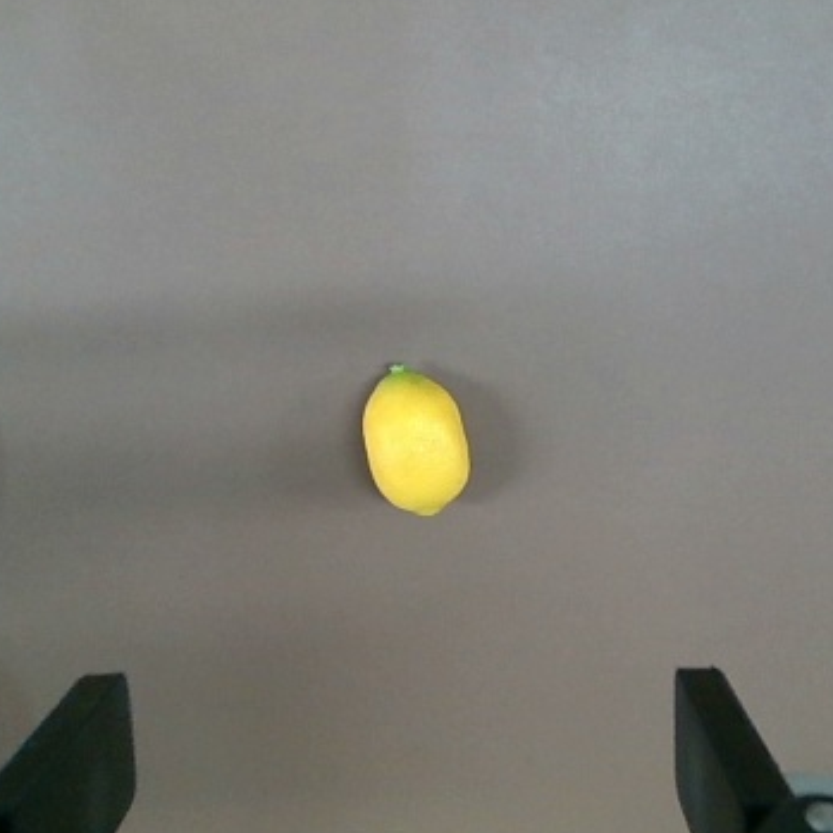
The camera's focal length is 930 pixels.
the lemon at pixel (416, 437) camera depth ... 21.0 in
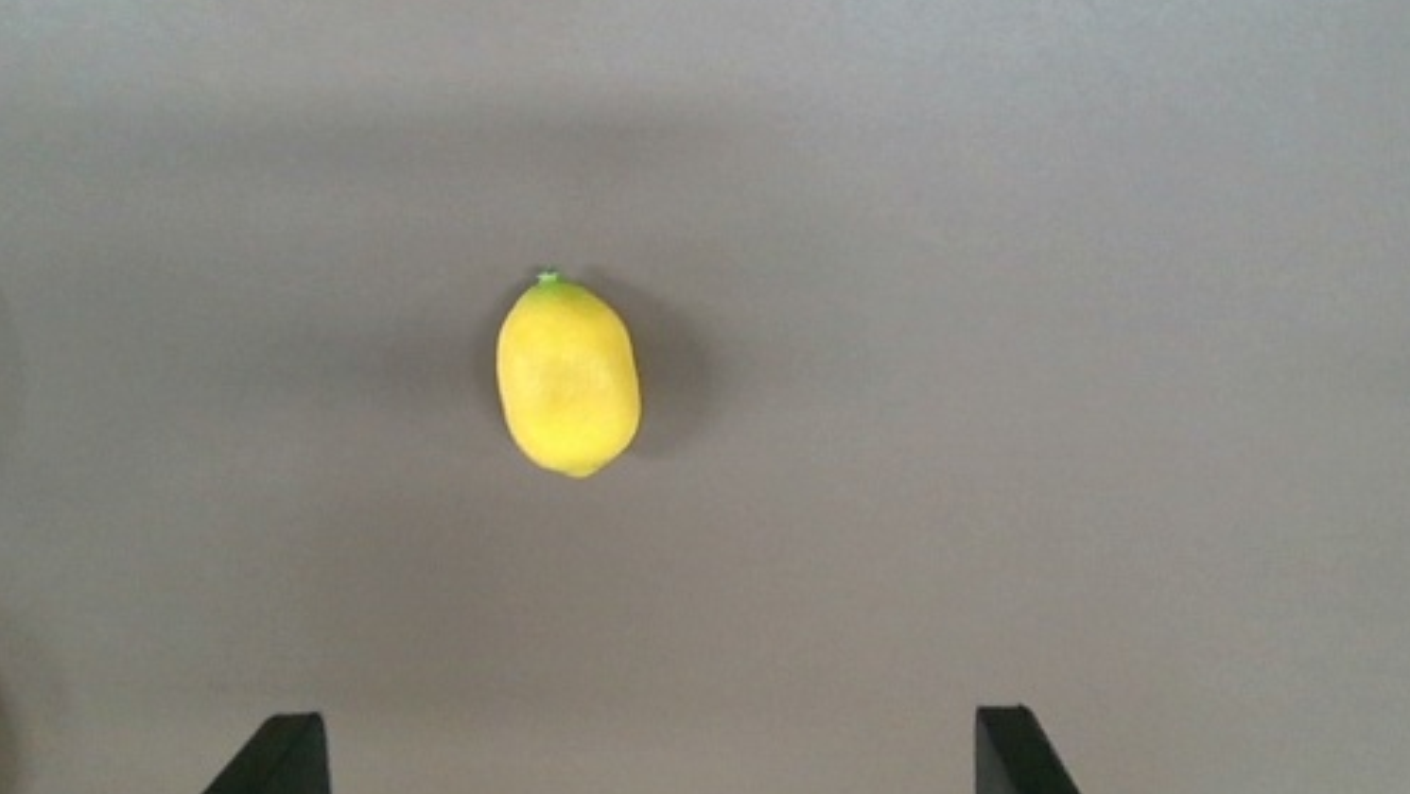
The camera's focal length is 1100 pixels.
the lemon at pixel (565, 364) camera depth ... 18.2 in
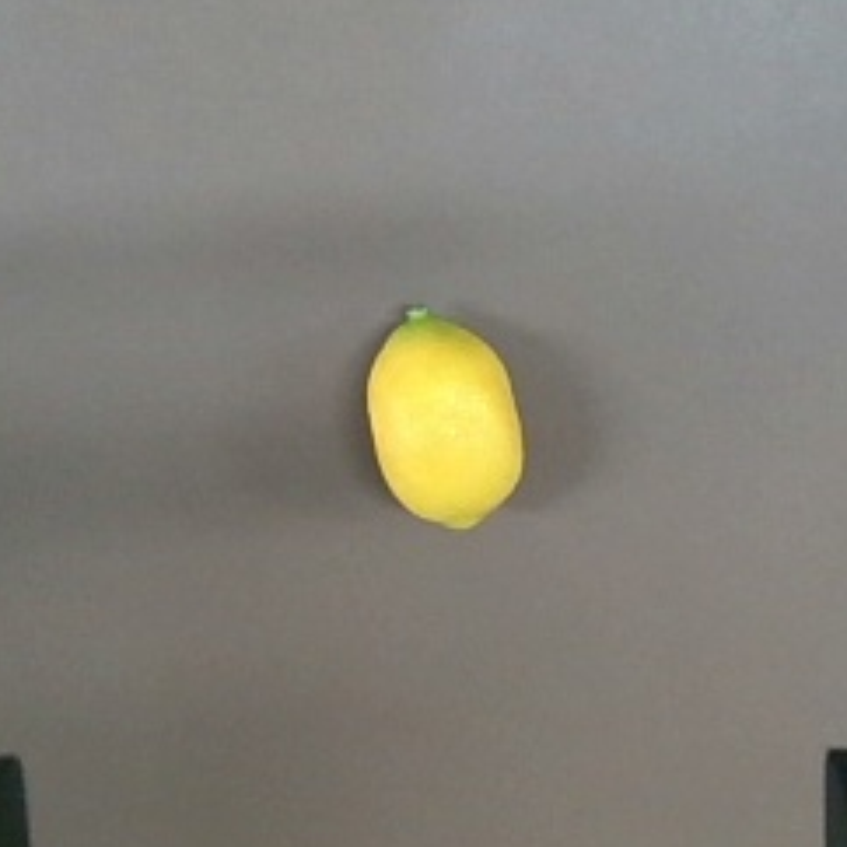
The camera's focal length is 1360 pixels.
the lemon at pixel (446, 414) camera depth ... 21.1 in
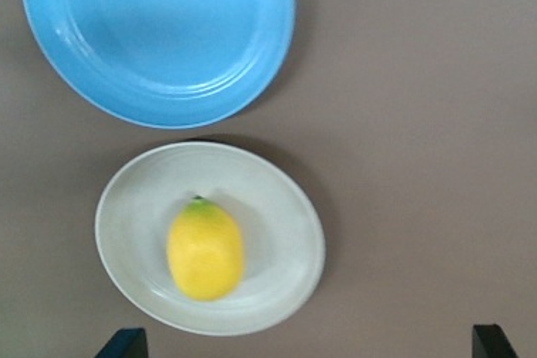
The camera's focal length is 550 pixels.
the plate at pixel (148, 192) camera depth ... 18.4 in
